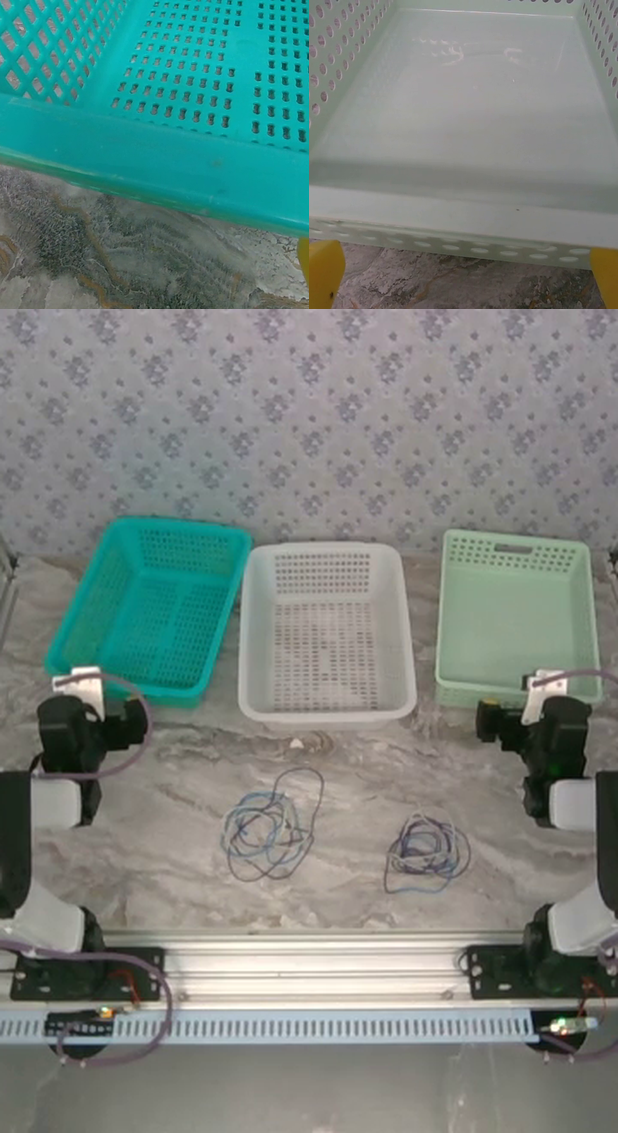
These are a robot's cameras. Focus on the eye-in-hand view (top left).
To line the gripper up with the teal basket located at (142,162) in its own frame, it must move 3.6cm up.
